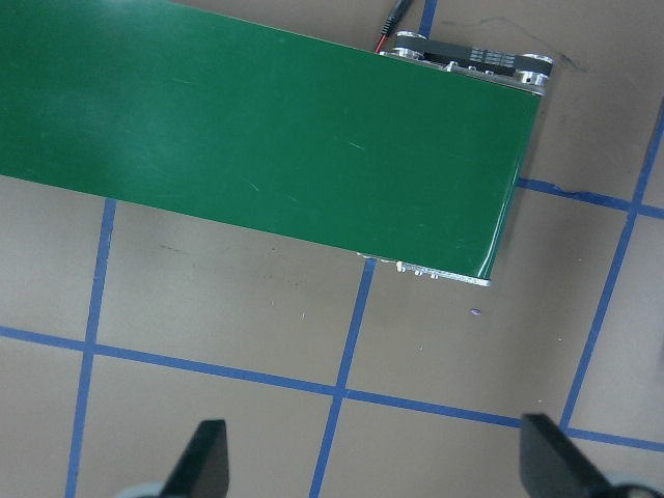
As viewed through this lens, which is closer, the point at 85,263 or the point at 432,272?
the point at 432,272

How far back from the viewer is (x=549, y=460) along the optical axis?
12.5 centimetres

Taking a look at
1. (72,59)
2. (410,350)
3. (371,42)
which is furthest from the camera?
(410,350)

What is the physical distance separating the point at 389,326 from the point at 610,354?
9.22 inches

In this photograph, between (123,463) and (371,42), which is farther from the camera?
(123,463)

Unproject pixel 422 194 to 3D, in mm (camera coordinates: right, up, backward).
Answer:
(69, 43, -383)

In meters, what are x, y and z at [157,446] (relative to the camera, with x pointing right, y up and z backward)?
(-0.181, -0.201, -0.485)

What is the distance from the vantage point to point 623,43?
0.438 metres

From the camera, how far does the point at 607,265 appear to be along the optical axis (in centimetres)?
47.7

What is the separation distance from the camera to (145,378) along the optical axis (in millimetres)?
470

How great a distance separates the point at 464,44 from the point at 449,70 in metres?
0.077

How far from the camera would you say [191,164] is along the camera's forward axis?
0.368 m

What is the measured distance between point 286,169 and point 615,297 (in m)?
0.357

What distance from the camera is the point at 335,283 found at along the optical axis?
464 mm

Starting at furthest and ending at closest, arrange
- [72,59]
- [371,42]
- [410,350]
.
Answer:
[410,350] > [371,42] > [72,59]

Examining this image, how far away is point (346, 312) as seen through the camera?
1.542 feet

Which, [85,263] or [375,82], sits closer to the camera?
[375,82]

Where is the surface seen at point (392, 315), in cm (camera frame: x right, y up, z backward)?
(5.6, -6.7, -47.3)

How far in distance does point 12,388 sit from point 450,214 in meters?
0.446

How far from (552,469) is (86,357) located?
454 mm

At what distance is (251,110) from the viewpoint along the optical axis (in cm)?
36.6

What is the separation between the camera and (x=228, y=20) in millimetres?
355

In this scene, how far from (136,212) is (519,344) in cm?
39.5
